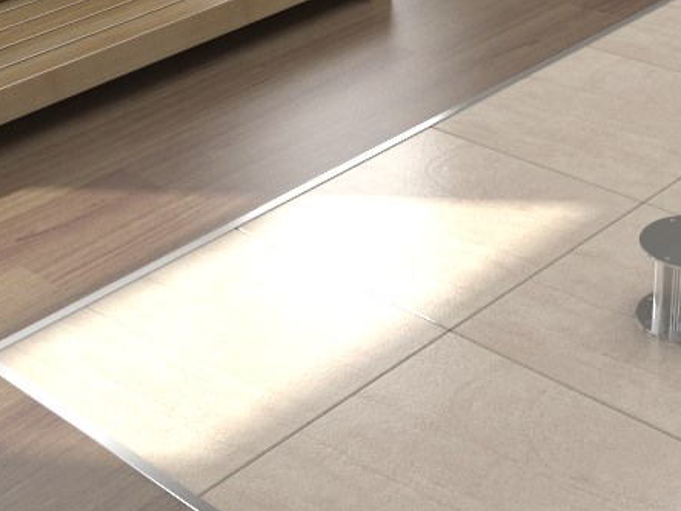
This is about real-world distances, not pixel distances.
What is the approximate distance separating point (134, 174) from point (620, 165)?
896mm

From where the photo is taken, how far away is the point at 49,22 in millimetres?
2883

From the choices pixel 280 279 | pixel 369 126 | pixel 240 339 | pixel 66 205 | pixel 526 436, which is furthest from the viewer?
pixel 369 126

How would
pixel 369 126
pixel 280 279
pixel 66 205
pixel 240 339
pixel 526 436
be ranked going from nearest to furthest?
pixel 526 436, pixel 240 339, pixel 280 279, pixel 66 205, pixel 369 126

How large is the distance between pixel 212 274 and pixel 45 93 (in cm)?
67

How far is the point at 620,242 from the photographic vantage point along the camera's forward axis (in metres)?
2.22

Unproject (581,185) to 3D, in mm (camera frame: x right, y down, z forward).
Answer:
(426, -123, 2397)

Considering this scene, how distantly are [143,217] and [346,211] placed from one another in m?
0.36

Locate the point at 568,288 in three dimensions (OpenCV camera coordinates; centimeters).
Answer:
(35, 5, 211)

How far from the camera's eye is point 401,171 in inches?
98.0

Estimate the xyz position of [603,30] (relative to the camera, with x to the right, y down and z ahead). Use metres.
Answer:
(0.58, -0.50, 3.00)

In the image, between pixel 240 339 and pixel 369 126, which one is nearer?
pixel 240 339

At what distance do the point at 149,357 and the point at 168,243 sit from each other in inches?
13.2

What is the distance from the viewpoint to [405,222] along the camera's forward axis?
233cm

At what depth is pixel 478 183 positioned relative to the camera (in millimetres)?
2427

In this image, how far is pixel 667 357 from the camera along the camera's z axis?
1.94 m

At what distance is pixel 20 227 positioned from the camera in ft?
7.91

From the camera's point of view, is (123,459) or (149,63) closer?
(123,459)

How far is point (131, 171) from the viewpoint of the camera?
257 cm

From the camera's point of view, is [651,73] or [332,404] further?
[651,73]

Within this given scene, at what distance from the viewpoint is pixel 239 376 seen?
6.49 feet

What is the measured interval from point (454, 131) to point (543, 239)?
44 centimetres

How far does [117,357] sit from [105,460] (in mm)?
240
